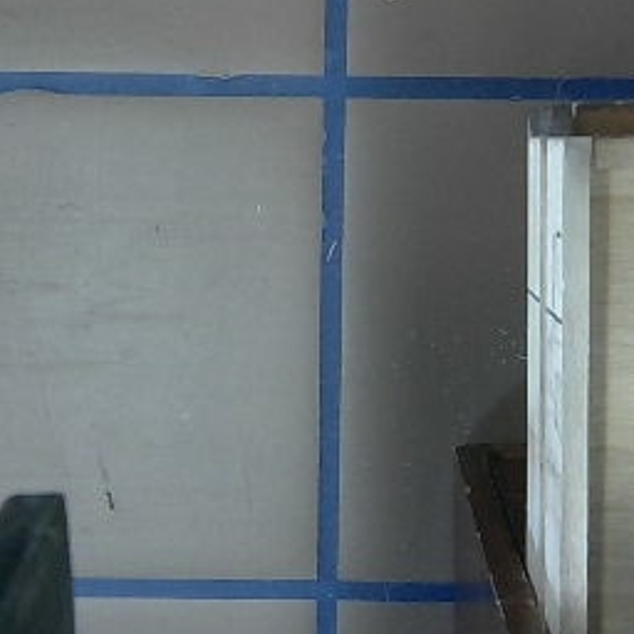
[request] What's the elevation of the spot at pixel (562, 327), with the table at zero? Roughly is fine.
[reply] 16 centimetres
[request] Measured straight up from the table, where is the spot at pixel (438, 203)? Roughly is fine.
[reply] 0 centimetres
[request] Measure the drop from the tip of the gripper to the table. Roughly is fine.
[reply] 36 centimetres
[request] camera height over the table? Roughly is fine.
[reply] 51 centimetres
